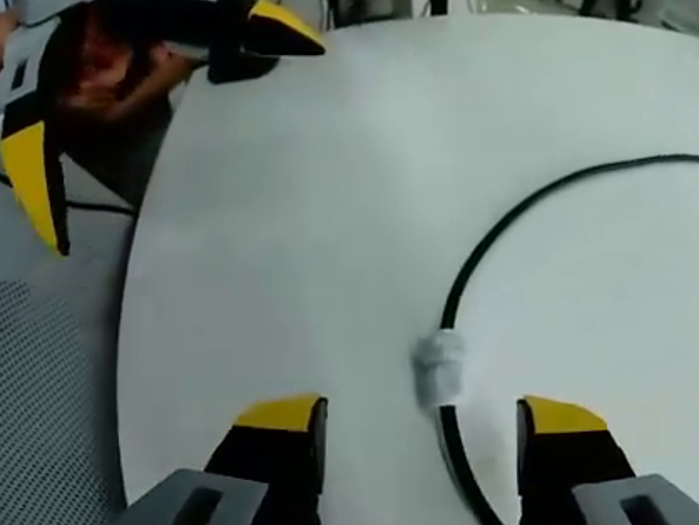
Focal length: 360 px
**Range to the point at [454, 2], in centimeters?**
About 137.1 centimeters from the camera.

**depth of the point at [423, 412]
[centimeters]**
The depth is 14.1 centimeters.

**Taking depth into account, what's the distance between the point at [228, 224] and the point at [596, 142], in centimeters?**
I get 28.6 centimeters.

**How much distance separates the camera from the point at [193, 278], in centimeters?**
That's 20.3 centimeters.

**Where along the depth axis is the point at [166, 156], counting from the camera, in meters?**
It's roughly 0.292 meters from the lens.

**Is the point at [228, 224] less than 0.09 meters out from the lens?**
no

